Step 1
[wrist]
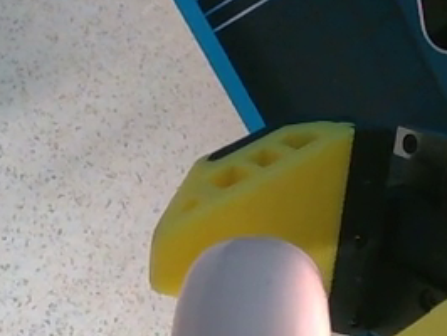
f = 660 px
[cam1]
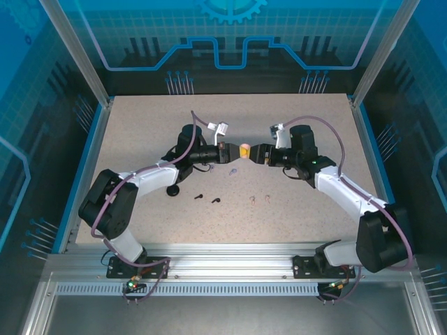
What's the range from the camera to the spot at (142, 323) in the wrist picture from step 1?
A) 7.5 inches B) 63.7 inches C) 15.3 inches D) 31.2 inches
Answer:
C) 15.3 inches
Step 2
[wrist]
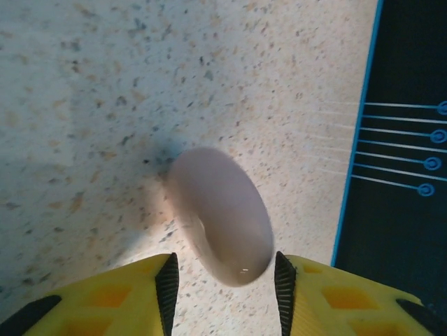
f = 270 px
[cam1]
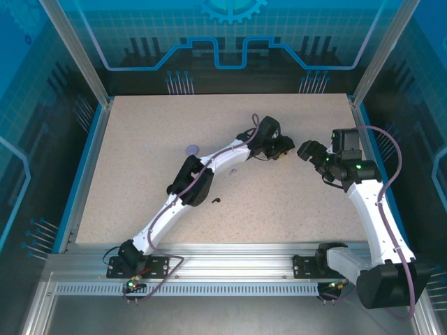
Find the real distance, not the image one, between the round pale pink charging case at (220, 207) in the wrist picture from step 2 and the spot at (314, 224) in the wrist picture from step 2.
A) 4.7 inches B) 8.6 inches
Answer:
B) 8.6 inches
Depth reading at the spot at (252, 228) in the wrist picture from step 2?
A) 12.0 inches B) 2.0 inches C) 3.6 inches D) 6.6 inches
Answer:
C) 3.6 inches
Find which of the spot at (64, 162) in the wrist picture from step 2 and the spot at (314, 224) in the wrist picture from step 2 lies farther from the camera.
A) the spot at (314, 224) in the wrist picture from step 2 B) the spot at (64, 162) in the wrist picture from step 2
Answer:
A) the spot at (314, 224) in the wrist picture from step 2
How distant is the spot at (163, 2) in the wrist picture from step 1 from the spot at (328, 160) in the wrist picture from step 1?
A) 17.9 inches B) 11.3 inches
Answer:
A) 17.9 inches
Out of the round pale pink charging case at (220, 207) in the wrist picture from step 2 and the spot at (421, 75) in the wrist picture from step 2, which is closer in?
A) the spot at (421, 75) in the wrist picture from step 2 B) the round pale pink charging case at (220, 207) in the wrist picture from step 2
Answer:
B) the round pale pink charging case at (220, 207) in the wrist picture from step 2
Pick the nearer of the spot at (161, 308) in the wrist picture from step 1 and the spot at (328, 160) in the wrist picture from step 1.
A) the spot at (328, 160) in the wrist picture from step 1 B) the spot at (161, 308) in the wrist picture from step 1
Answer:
A) the spot at (328, 160) in the wrist picture from step 1
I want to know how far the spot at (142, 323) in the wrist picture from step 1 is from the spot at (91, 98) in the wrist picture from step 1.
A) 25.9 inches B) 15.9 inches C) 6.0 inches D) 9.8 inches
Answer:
C) 6.0 inches
